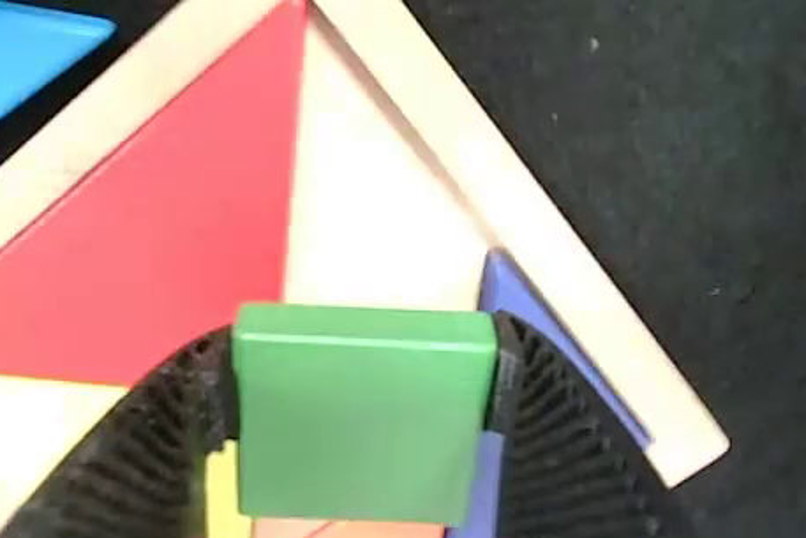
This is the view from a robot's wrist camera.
Operator: Is the green square more than 2 centimetres wide, edge to edge?
Robot: yes
Operator: Not the pixel distance, the real one: how far is the green square near (362, 410) from the big red triangle near (145, 244)? Give it in cm.
Robot: 4.7
